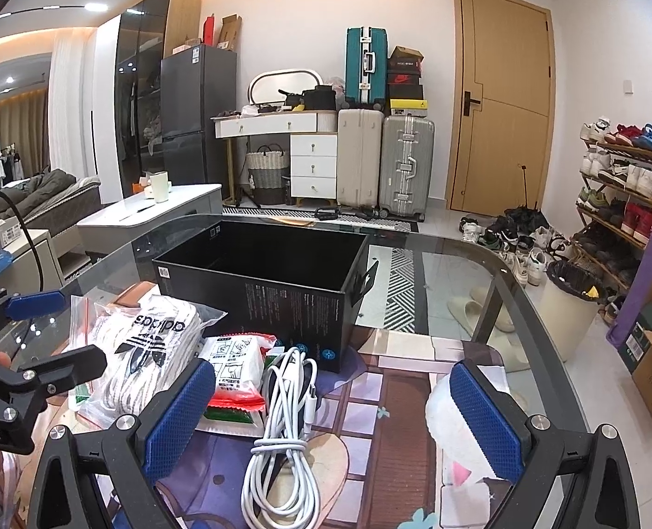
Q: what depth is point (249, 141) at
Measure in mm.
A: 2341 mm.
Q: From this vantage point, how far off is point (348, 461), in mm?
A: 144 mm.
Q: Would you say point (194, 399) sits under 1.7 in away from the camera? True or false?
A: False.
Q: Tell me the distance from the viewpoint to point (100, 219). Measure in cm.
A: 97.3 cm.
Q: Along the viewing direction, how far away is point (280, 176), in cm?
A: 210.7 cm.
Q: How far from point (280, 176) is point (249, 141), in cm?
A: 59.8 cm.
